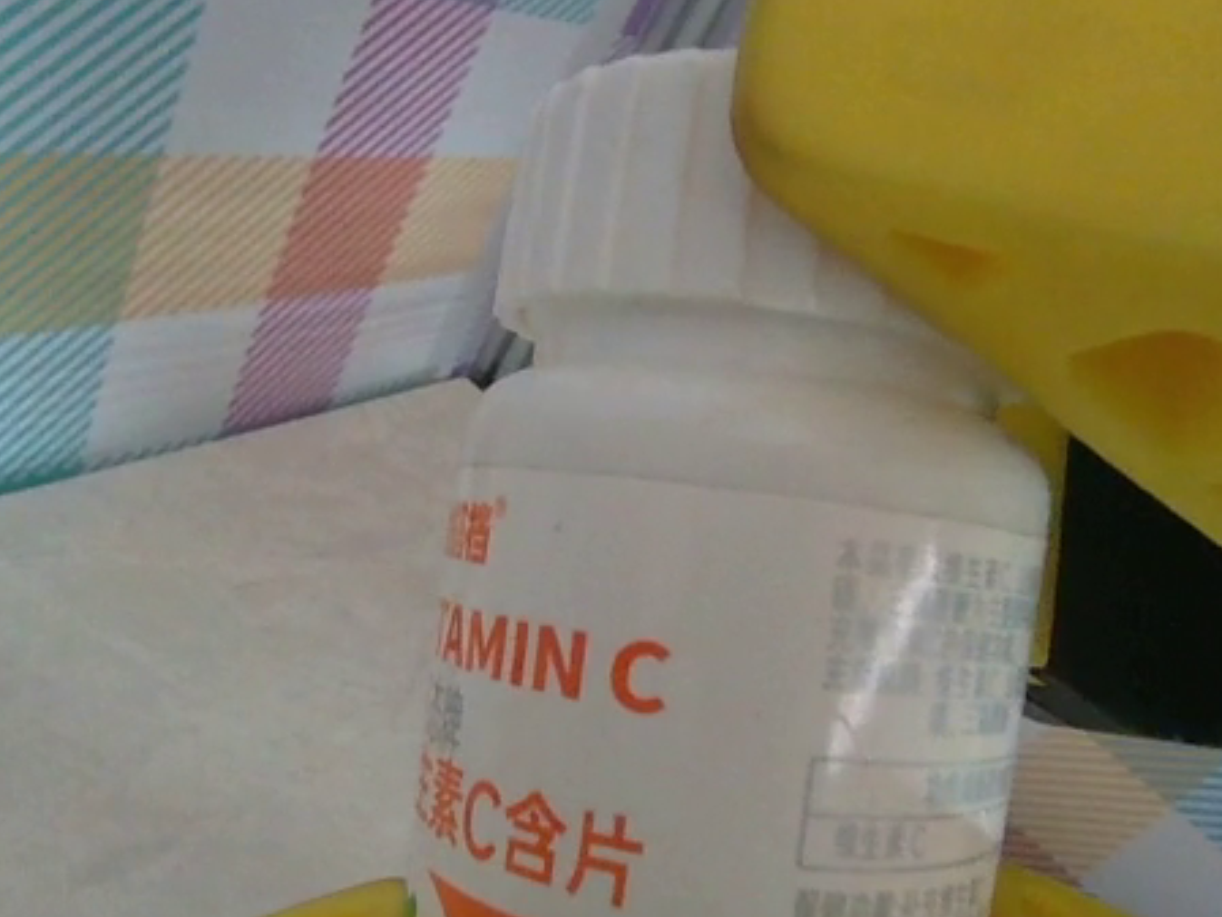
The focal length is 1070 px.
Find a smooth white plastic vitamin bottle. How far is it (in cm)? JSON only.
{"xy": [738, 776], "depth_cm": 6.7}
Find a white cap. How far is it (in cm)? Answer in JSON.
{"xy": [640, 186], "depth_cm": 7.0}
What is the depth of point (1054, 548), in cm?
12.1
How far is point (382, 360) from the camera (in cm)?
70.2
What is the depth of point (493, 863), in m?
0.071
